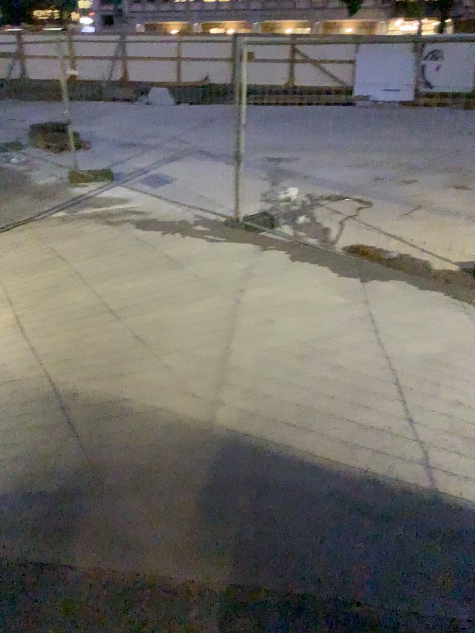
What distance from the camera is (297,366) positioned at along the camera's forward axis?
2.91 meters

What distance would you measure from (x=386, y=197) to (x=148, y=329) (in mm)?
2357

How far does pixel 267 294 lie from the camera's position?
3945mm

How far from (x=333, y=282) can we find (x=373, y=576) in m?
2.79

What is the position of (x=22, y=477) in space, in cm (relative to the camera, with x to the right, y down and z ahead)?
(-83, 65, 204)

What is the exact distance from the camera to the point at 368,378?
2.78m

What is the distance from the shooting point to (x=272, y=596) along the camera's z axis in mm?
1565

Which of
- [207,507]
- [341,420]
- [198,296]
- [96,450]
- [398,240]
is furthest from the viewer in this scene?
[398,240]

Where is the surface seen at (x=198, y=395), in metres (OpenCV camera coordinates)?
(-0.19, 0.43, 2.62)

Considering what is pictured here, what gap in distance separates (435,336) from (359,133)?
2.04 m

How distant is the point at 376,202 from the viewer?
4.50 meters

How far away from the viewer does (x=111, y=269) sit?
4.52m

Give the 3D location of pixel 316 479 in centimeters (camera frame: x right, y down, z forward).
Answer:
(31, 66, 205)

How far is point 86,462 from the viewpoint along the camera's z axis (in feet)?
6.99

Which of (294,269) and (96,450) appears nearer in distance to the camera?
(96,450)

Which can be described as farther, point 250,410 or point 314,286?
point 314,286

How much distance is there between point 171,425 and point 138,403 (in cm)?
26

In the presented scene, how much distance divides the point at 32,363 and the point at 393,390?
198 cm

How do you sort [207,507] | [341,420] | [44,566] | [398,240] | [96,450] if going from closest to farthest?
[44,566] < [207,507] < [96,450] < [341,420] < [398,240]

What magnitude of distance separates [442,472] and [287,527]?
70cm

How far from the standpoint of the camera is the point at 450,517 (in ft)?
6.08

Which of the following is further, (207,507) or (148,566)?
(207,507)

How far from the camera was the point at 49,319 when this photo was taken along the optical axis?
3580 millimetres
